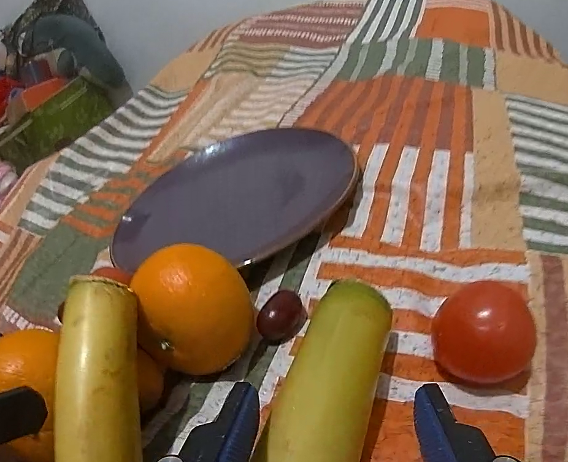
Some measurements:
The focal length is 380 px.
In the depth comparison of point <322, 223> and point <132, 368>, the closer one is point <132, 368>.
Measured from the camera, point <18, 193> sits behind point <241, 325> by 0.261 m.
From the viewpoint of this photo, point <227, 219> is 0.274 m away.
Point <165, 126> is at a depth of 0.483 m.
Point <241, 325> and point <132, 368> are 0.054 m apart.
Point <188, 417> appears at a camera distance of 0.153 m.
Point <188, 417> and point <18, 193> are 0.447 m apart.
